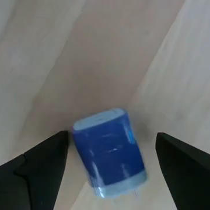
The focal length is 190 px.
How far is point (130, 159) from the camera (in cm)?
8.4
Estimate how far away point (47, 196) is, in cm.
7.6
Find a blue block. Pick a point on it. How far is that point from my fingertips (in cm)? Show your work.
Where the fingertips would meet: pixel (111, 140), depth ≈ 11.0 cm
Blue block: pixel (109, 152), depth ≈ 8.2 cm
Ahead = object depth - fingertip depth = 8.2 - 11.0 = -2.8 cm
Right of the fingertips ≈ -0.3 cm
Down from the fingertips ≈ 0.1 cm
Distance = sqrt(ahead^2 + right^2 + down^2) = sqrt((-2.8)^2 + (-0.3)^2 + 0.1^2) = 2.8 cm
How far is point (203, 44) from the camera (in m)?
0.107
